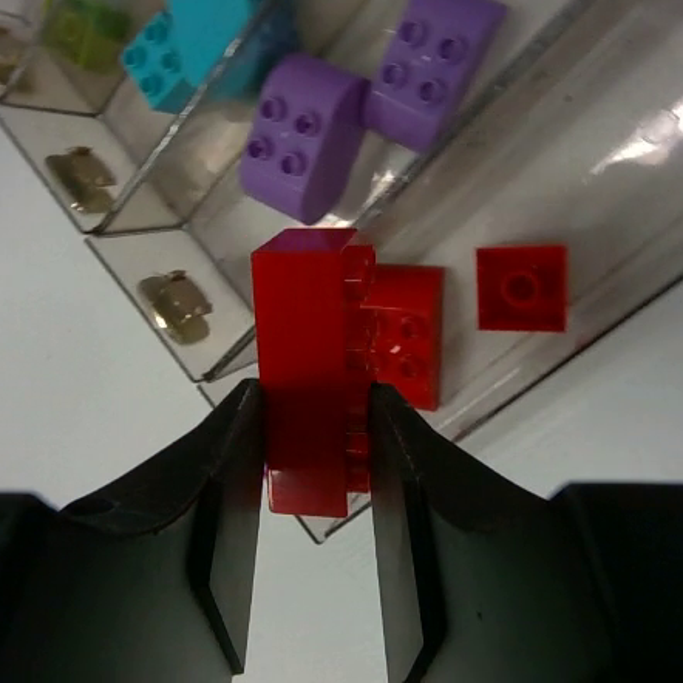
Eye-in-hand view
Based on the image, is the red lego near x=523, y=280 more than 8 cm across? No.
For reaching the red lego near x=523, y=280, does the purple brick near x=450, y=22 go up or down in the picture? down
